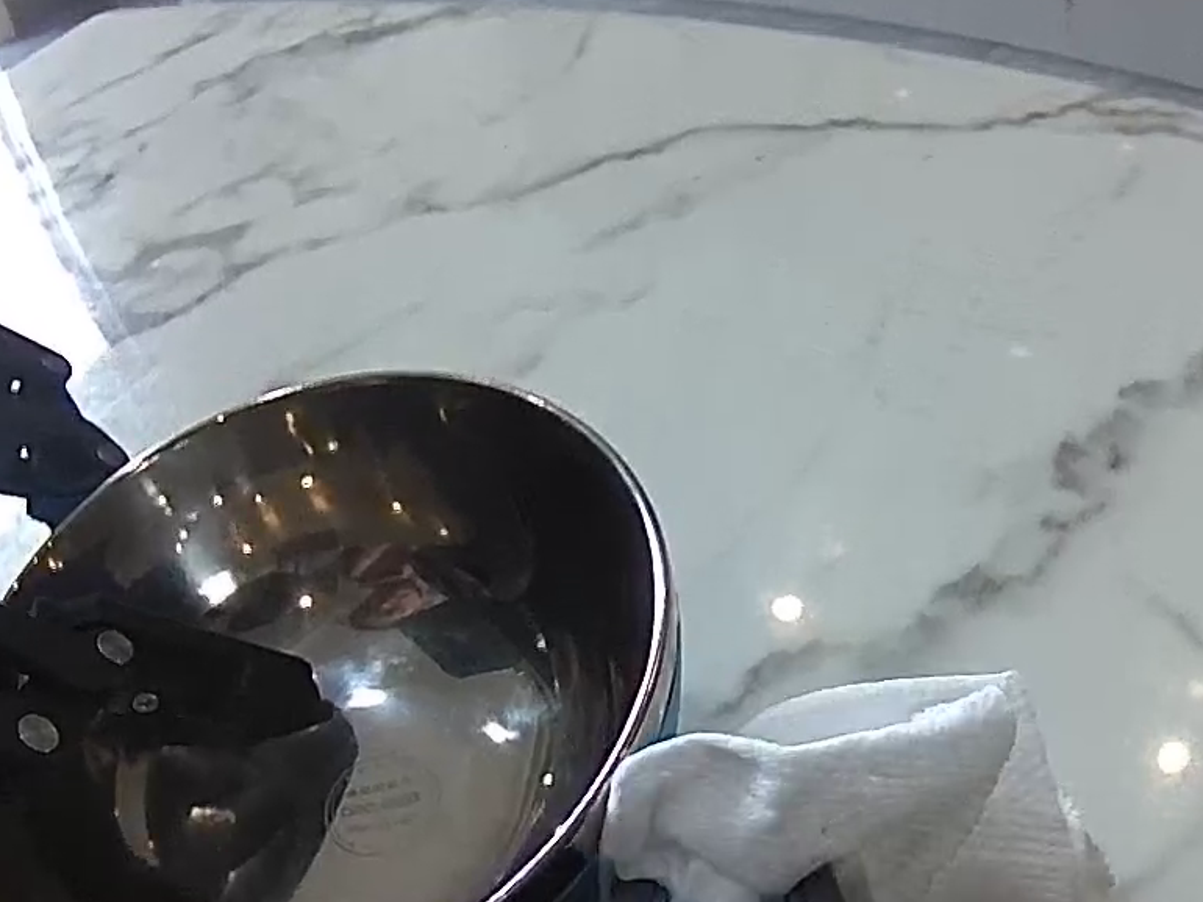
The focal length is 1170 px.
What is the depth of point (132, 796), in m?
0.20
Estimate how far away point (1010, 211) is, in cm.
35.8
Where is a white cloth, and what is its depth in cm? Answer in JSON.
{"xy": [920, 788], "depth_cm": 13.0}
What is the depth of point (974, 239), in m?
0.35
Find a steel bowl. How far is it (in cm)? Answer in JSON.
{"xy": [442, 541], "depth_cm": 21.7}
